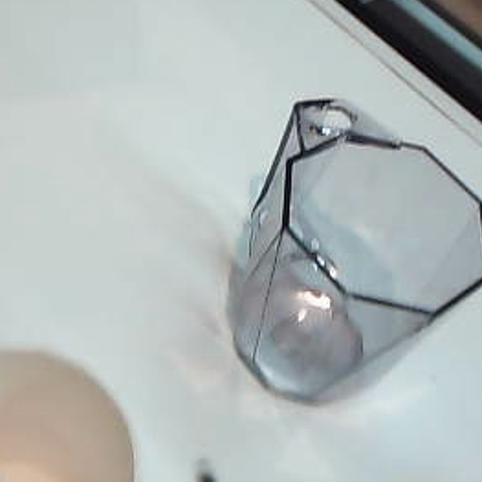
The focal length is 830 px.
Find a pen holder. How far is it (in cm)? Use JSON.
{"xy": [367, 237], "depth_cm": 35.6}
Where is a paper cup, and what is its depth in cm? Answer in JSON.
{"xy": [50, 429], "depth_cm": 28.9}
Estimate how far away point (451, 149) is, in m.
0.474
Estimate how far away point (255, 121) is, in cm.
45.8
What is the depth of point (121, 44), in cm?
47.6
